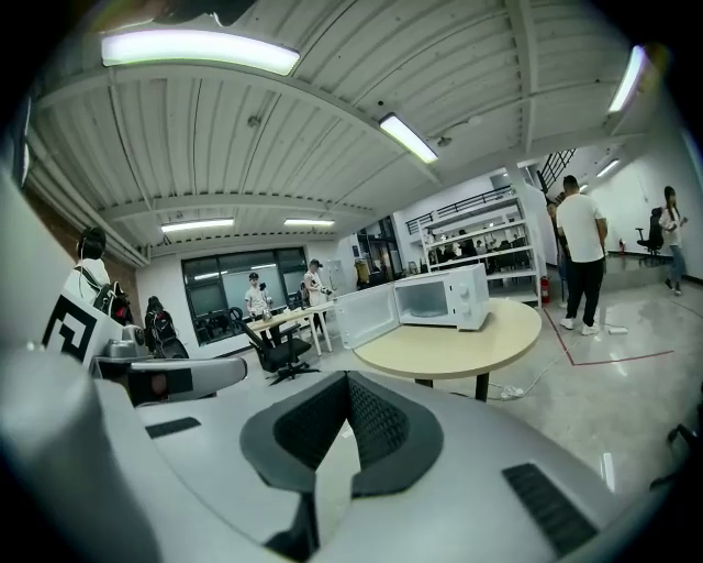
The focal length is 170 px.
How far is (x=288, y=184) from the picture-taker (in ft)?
7.886

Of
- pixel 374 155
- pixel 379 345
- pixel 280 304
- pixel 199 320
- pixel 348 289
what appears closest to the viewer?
pixel 379 345

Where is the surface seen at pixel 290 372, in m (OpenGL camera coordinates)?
(-0.727, -1.061, -1.924)

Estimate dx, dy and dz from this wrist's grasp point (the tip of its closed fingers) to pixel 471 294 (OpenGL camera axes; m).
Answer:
(0.481, 0.032, -0.445)

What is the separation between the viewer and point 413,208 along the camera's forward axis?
5.584 m

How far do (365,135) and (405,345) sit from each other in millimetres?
2461

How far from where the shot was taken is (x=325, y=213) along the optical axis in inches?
148.38

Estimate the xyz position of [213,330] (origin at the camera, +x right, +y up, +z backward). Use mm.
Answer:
(-3381, -1054, -3463)

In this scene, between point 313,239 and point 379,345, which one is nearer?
point 379,345

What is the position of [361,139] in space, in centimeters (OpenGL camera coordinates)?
(18.6, 197.7, -176.1)

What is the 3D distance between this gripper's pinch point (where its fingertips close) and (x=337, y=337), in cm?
327.5

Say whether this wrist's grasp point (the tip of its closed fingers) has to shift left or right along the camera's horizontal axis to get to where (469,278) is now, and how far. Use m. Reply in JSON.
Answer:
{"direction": "right", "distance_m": 0.469}

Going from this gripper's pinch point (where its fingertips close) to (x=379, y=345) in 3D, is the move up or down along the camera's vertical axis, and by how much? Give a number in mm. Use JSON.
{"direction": "down", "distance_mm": 208}

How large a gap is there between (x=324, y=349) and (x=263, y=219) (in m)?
3.026

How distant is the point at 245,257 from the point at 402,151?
4.325 m

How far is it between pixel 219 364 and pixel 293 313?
2621mm

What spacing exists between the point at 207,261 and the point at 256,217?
185.6 cm

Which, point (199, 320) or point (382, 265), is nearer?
point (199, 320)

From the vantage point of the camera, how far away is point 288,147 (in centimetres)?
164.9

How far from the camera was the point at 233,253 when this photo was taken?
3.893 meters

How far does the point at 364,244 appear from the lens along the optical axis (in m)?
5.391

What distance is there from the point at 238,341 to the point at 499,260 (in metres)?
6.513

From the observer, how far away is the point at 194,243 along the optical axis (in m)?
3.023

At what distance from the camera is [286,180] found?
7.569 ft

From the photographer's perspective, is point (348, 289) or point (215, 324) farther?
point (348, 289)

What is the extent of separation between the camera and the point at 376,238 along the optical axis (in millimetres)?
5532

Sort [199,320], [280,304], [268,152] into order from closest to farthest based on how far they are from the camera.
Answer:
[268,152] → [199,320] → [280,304]
